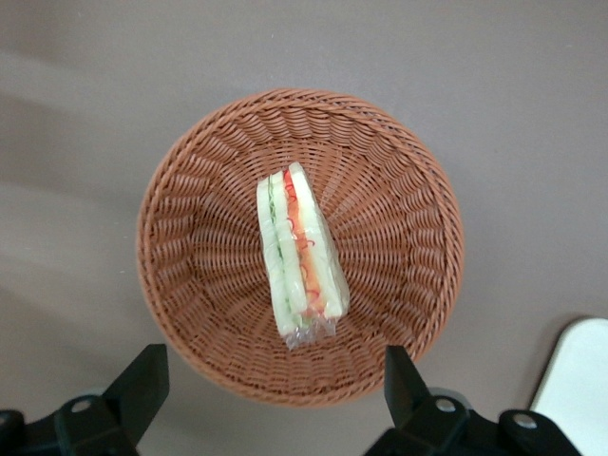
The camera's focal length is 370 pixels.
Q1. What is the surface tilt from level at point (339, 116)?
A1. 68°

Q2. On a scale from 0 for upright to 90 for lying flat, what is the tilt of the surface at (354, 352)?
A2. 32°

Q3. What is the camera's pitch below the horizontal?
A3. 80°

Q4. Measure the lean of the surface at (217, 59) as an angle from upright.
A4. 90°

